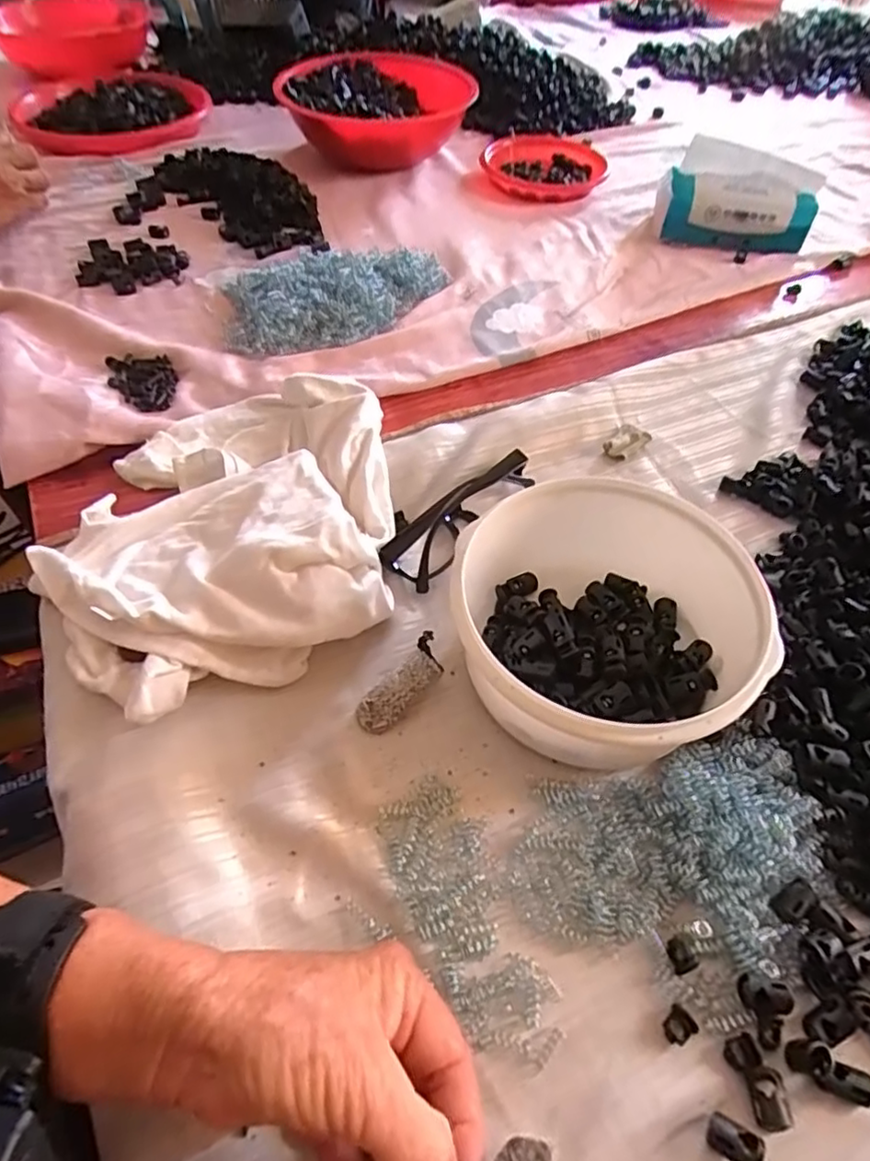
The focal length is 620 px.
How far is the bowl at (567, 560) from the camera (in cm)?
34.2
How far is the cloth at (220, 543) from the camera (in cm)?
42.0
